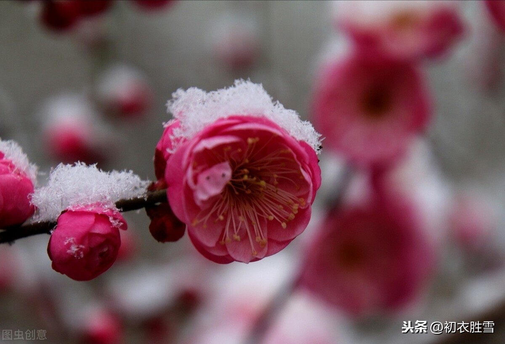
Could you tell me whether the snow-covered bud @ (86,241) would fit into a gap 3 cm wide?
Yes
